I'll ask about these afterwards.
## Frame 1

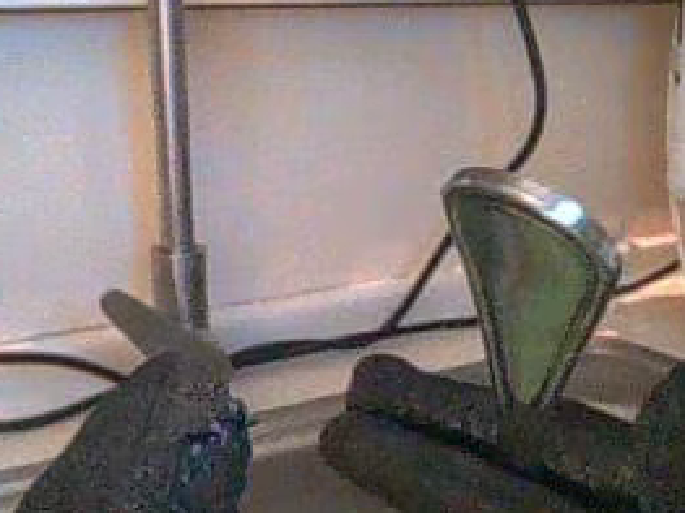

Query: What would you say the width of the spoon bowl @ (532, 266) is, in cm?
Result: 3.1 cm
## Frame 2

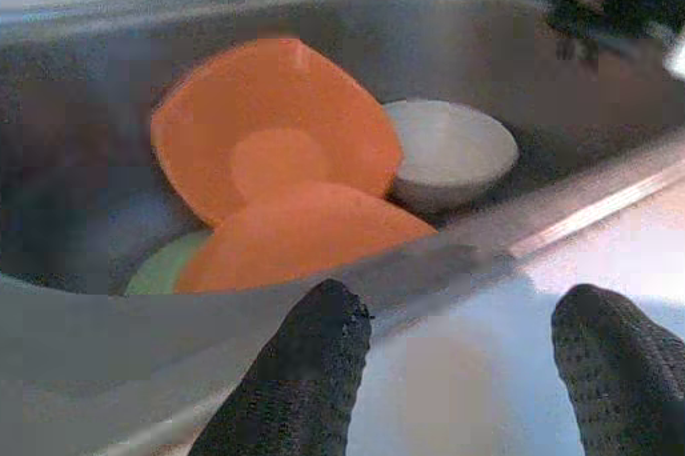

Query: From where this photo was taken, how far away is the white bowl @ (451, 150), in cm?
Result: 51.5 cm
